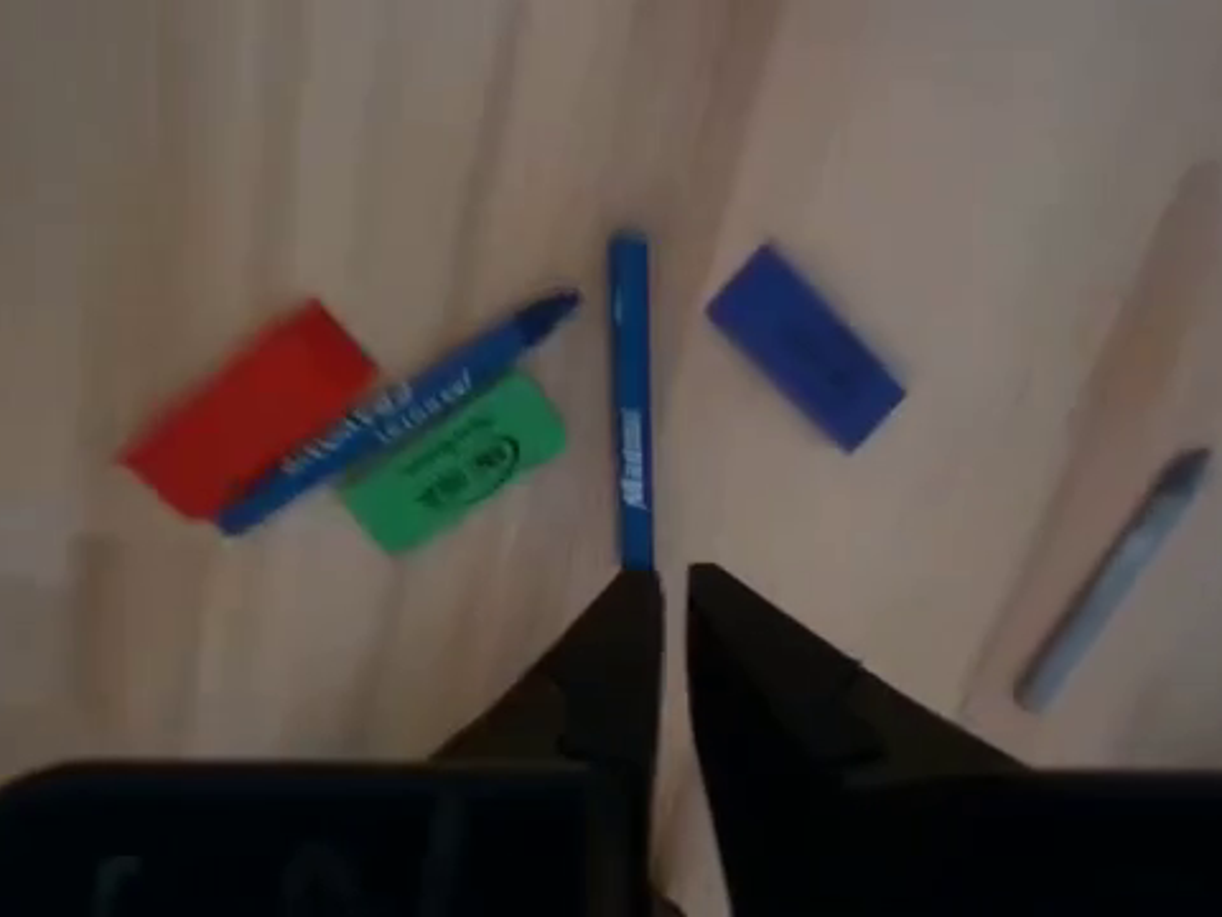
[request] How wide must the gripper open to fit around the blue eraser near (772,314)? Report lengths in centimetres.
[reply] roughly 2.0 cm
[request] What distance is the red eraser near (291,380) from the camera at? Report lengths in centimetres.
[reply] Maybe 16.5 cm.
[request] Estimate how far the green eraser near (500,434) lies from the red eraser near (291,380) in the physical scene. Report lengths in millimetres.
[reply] Close to 44 mm.
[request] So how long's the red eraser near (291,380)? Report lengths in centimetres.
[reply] around 5.0 cm
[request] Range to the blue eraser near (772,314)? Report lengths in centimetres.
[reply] Depth: 18.3 cm.
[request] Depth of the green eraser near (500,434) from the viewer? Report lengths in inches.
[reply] I'd estimate 7.0 in.
